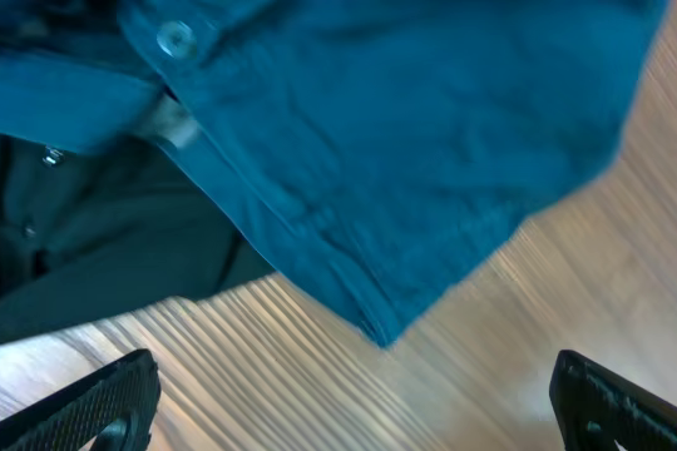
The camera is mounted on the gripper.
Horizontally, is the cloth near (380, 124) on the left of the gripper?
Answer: no
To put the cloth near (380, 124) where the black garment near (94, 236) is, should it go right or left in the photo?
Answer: left
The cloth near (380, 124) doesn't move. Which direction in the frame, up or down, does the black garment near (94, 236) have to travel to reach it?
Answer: up
